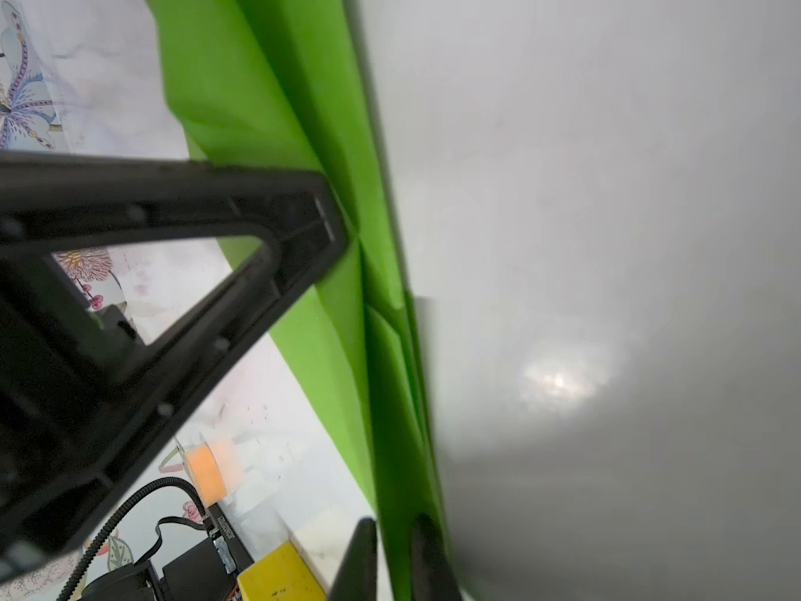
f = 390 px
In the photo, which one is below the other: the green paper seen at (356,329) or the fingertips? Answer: The fingertips appear below the green paper seen at (356,329) in the photo.
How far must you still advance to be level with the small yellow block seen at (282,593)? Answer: 5 centimetres in the pointing direction.
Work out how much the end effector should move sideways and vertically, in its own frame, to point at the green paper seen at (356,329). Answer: It's 1 centimetre to the left and 5 centimetres up.
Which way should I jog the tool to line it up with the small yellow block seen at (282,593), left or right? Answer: Left.
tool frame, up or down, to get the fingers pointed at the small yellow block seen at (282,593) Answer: Go down.
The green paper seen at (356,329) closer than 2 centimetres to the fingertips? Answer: No.
